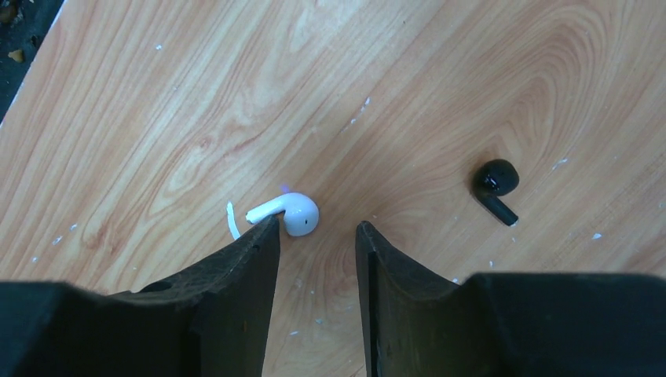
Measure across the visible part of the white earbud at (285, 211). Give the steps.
Physical span ≈ 2.6 cm
Edges: (261, 204), (317, 221)
Apparent span = √((317 − 261)² + (221 − 204)²) = 59 px
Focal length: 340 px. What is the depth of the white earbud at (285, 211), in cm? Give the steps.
Distance from the camera = focal length × physical span ÷ apparent span = 340 × 2.6 ÷ 59 = 15.0 cm
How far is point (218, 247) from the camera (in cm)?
15.6
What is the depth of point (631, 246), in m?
0.152
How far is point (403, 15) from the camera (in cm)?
13.0
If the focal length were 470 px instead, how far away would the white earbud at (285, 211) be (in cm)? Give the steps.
Distance from the camera = focal length × physical span ÷ apparent span = 470 × 2.6 ÷ 59 = 20.7 cm
